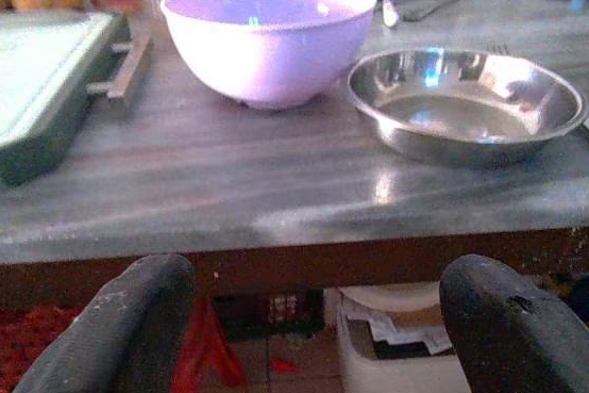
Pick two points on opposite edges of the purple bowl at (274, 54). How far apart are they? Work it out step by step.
Physical size ≈ 11.1 cm
Opposite edges: (181, 54), (355, 54)
Apparent size = 355 − 181 = 174 px
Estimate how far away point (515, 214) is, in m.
0.22
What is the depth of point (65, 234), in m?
0.21
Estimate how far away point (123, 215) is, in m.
0.22
